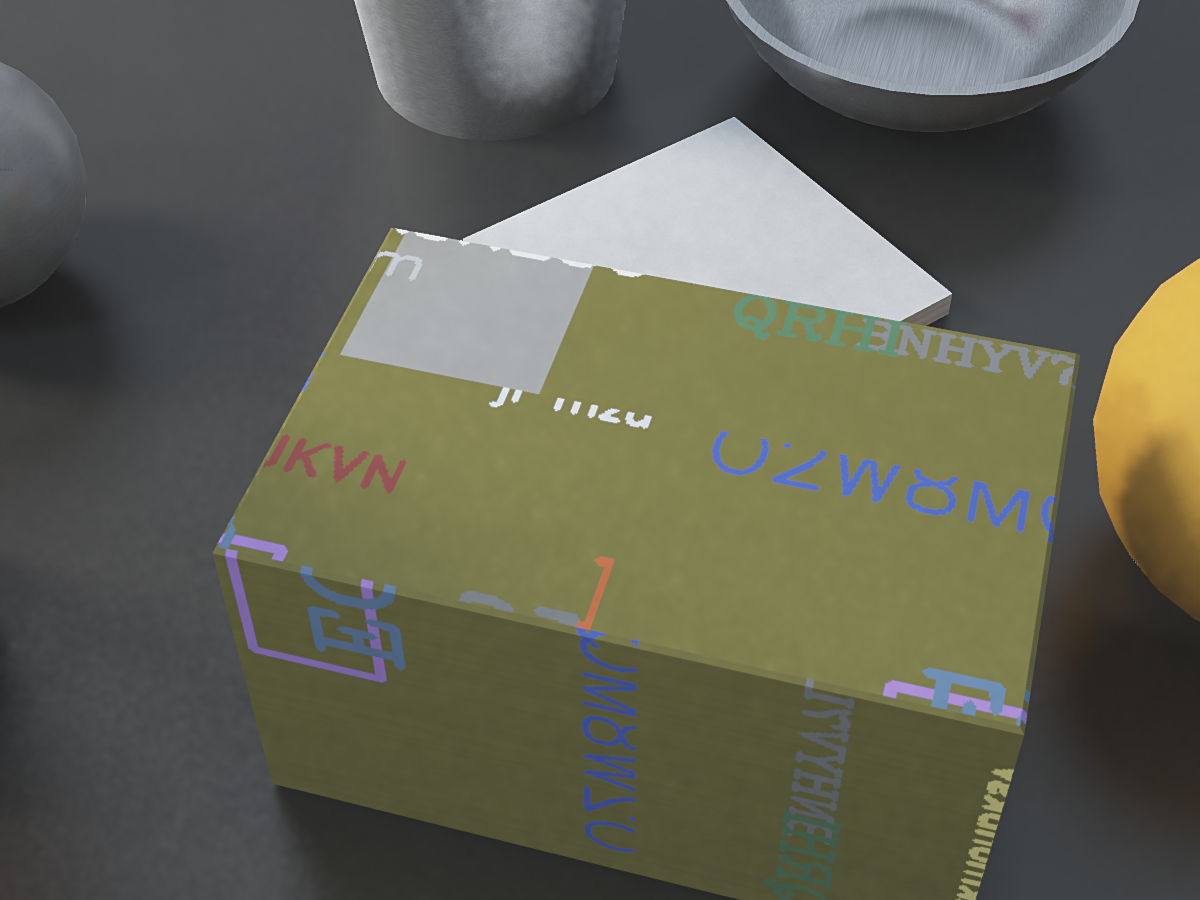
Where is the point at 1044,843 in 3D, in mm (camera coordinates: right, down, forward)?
(77, 68, 312)

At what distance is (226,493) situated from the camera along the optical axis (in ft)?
1.21

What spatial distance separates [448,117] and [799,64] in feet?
0.28

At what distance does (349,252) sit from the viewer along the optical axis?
418 millimetres

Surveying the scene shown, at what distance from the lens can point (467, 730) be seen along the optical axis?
0.29 meters

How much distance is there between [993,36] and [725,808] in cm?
25.7

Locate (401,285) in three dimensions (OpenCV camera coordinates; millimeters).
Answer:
(-34, -28, 312)

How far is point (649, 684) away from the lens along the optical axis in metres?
0.27

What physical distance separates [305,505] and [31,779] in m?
0.09

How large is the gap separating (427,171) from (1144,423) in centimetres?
19.5

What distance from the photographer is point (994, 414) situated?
0.29 m

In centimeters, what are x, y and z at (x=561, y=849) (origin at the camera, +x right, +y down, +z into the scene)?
(-0.7, 6.8, 30.9)

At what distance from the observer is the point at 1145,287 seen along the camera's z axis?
1.338 feet

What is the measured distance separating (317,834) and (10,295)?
146 mm

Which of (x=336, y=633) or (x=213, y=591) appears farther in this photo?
(x=213, y=591)

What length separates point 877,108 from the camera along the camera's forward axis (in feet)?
1.37

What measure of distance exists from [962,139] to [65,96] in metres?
0.23

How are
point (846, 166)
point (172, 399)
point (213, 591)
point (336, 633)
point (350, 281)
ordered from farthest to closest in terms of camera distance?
point (846, 166)
point (350, 281)
point (172, 399)
point (213, 591)
point (336, 633)

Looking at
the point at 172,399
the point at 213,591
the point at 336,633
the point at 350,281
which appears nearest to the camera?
the point at 336,633

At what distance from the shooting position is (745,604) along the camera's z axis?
265mm

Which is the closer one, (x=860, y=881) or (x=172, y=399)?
(x=860, y=881)

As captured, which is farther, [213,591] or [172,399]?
[172,399]

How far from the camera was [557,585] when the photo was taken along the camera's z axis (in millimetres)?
268
